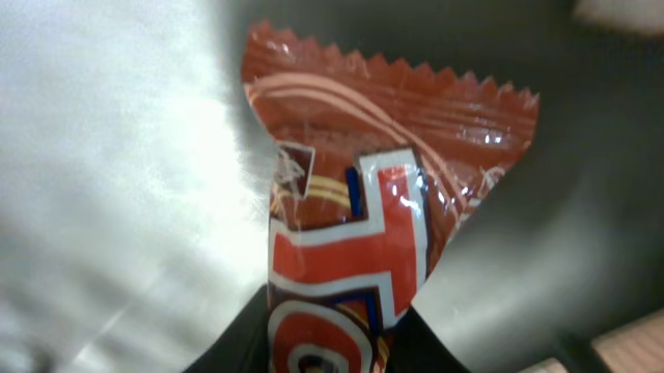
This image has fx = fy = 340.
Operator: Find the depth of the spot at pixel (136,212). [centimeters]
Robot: 9.7
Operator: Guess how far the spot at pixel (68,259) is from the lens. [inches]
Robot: 4.2
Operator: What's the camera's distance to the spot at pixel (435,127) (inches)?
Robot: 2.2
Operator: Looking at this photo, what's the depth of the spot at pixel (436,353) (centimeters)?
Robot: 5.9
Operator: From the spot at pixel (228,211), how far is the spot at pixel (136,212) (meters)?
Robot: 0.027
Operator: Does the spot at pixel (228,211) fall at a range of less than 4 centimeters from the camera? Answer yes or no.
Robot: No.
